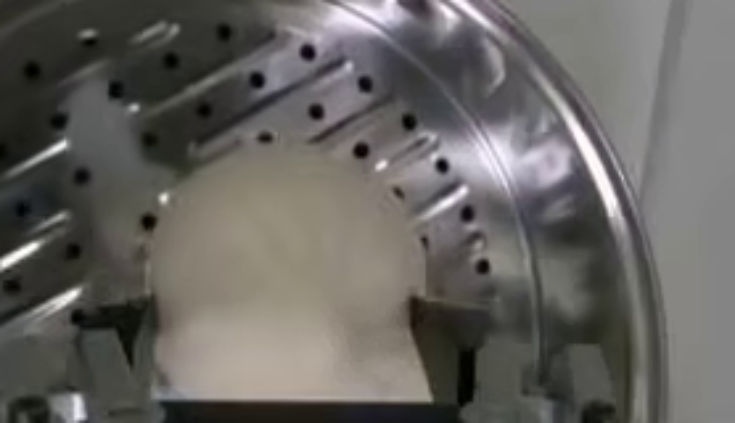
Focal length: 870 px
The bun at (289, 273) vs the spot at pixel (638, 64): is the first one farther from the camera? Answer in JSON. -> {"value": false}
